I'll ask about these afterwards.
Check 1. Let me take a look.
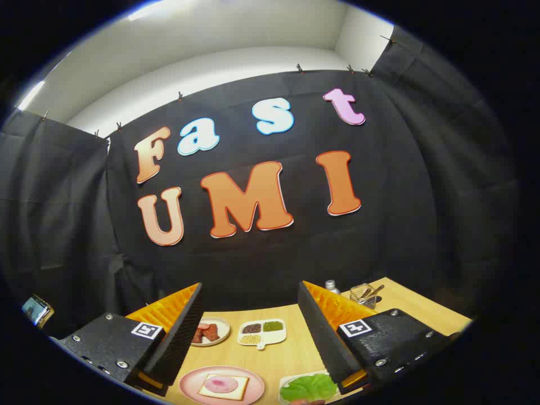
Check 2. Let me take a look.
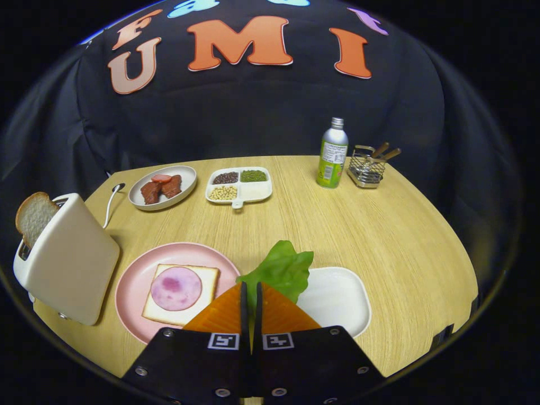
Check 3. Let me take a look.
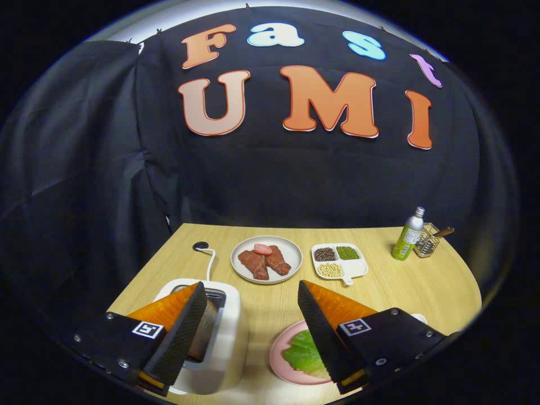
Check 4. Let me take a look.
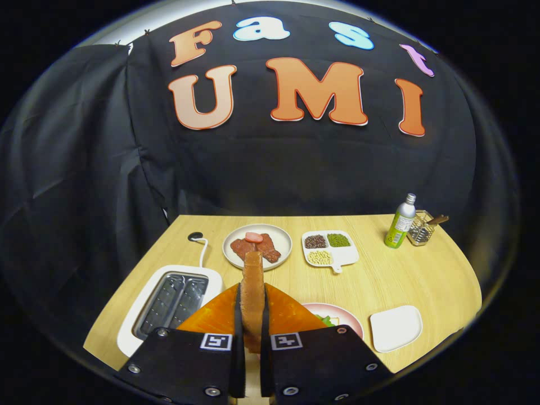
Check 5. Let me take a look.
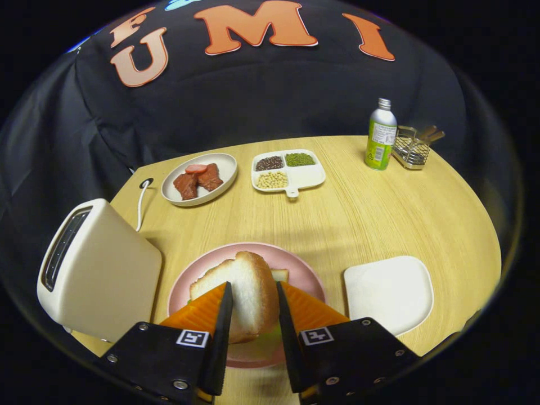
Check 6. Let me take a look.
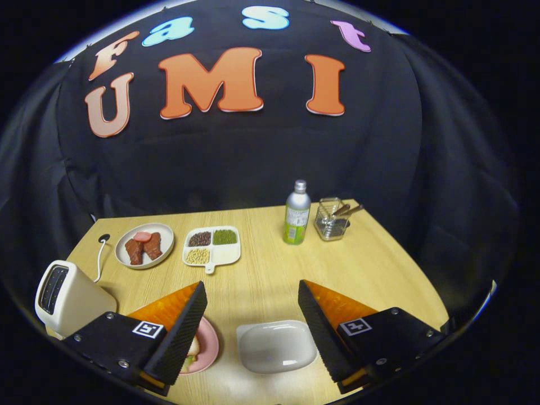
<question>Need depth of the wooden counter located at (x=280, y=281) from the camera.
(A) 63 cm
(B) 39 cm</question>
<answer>B</answer>
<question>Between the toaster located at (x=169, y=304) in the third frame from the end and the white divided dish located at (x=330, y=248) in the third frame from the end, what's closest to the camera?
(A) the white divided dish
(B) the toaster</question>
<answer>B</answer>
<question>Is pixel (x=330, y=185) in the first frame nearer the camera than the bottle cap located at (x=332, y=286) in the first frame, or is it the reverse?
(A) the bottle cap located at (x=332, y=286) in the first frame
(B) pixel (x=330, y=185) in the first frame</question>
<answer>A</answer>
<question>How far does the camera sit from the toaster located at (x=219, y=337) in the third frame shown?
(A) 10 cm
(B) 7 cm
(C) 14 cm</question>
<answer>C</answer>
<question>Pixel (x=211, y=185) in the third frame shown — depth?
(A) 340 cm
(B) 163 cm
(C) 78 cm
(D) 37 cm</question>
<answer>C</answer>
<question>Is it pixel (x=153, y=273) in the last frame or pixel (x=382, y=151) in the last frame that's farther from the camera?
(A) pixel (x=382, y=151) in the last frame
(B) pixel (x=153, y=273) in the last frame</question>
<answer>A</answer>
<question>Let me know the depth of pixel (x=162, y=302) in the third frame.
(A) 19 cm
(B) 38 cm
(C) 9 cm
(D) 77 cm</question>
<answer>C</answer>
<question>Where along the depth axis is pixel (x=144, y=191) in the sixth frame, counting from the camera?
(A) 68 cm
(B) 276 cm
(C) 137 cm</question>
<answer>A</answer>
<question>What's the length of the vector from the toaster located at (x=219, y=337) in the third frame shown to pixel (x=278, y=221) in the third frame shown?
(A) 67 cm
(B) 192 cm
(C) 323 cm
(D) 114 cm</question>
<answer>A</answer>
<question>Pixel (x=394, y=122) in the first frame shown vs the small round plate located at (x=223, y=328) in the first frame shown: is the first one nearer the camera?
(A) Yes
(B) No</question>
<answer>B</answer>
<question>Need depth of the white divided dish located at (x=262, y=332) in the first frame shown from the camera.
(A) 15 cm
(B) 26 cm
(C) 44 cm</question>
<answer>C</answer>
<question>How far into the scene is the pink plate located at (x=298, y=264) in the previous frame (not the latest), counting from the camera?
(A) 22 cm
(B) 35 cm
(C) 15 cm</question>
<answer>A</answer>
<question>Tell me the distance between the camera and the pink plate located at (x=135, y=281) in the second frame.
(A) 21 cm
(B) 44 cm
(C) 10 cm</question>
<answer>A</answer>
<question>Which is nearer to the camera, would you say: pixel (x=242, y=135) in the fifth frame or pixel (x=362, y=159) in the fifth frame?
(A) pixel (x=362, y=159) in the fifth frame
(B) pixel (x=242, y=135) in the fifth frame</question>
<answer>A</answer>
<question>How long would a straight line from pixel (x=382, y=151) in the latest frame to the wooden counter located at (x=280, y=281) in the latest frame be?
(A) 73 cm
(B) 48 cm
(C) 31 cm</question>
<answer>A</answer>
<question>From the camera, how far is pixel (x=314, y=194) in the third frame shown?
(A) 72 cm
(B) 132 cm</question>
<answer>A</answer>
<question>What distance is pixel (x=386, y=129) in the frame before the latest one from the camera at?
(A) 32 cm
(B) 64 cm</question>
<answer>A</answer>
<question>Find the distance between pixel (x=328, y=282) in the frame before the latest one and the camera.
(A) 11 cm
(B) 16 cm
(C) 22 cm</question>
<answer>C</answer>
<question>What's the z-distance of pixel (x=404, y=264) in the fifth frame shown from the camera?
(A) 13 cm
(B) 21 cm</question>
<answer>B</answer>
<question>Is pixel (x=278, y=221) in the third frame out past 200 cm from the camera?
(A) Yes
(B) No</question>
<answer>B</answer>
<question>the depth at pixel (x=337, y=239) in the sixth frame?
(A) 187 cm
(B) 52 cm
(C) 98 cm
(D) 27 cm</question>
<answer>B</answer>
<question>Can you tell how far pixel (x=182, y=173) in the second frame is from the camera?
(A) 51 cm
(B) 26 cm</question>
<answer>A</answer>
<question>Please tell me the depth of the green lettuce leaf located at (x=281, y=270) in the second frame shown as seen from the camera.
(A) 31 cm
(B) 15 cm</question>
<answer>B</answer>
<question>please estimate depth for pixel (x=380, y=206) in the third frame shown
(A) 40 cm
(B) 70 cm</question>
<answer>B</answer>
